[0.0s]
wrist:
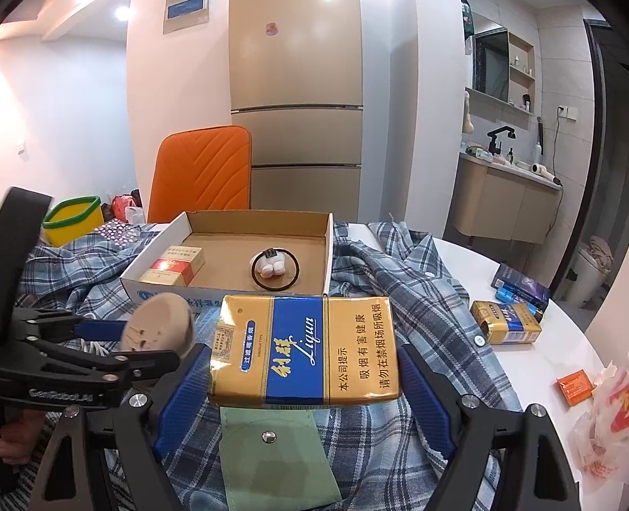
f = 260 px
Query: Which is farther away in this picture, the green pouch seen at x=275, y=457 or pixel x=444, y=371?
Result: pixel x=444, y=371
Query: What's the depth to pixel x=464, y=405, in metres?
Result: 0.064 metres
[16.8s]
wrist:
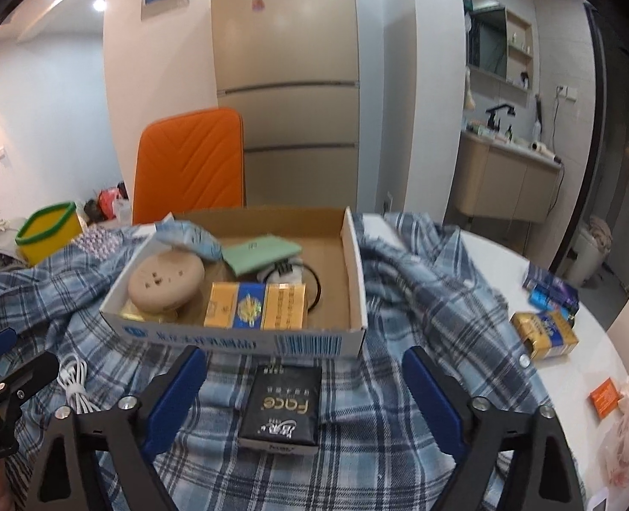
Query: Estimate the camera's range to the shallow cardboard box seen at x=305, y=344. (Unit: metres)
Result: 0.185 metres
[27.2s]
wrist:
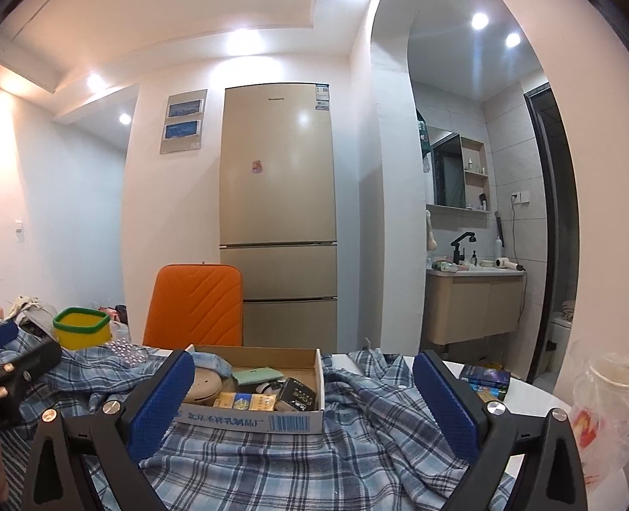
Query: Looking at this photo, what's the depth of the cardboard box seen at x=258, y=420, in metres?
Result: 0.262 metres
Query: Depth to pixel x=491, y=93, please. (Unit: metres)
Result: 1.559 metres
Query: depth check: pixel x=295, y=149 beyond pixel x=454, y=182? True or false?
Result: false
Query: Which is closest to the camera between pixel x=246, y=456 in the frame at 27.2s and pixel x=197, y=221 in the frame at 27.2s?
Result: pixel x=246, y=456 in the frame at 27.2s
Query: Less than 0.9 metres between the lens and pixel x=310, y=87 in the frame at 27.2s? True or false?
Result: false
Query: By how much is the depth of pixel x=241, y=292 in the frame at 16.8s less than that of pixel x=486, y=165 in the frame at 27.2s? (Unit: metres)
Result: 1.493 metres
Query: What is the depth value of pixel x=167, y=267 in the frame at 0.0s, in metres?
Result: 0.289 metres
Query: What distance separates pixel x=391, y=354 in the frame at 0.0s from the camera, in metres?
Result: 0.108 metres
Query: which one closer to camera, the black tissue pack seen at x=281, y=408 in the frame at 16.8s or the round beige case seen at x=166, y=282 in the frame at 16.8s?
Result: the black tissue pack
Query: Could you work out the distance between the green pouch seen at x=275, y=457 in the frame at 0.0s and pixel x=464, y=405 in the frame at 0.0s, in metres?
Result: 0.131 metres
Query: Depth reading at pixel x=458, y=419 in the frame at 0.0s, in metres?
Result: 0.059 metres
